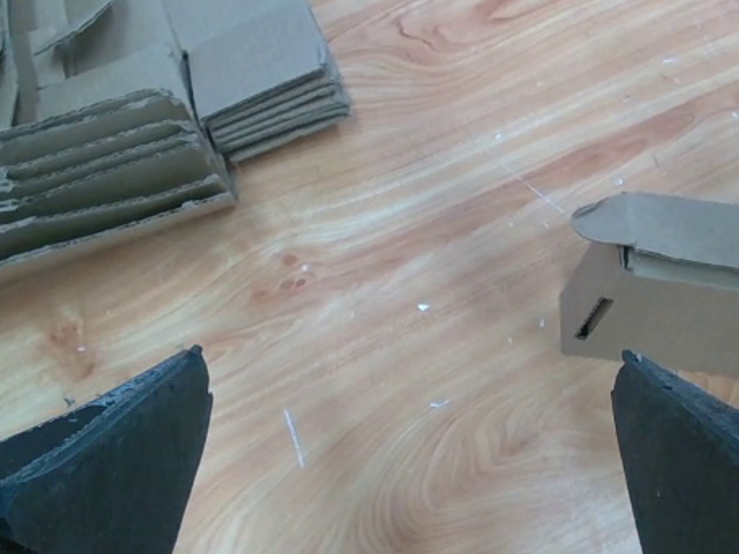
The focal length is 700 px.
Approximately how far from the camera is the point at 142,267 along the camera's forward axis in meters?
0.29

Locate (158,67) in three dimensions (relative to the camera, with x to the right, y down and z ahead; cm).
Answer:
(-8.5, -8.5, 29.2)

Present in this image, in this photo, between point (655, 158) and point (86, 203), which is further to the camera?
point (655, 158)

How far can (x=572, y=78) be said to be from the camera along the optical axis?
324 mm

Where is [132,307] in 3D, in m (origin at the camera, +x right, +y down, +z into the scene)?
(-0.094, 0.012, 0.288)

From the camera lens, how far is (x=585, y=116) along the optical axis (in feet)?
1.03

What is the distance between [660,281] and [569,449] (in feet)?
0.28

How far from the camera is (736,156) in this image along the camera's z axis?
30.3 centimetres

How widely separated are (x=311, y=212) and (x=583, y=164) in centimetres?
12.1

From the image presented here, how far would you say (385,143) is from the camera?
1.030 feet

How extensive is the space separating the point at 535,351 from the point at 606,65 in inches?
5.84

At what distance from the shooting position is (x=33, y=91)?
0.963 ft

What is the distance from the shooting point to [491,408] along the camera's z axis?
0.26 meters

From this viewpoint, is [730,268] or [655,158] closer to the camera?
[730,268]

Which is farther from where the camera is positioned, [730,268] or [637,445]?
[730,268]

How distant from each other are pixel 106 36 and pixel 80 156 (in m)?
0.11

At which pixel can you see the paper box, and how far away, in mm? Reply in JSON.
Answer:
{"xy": [691, 302], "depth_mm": 205}

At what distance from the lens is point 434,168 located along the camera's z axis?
308 millimetres
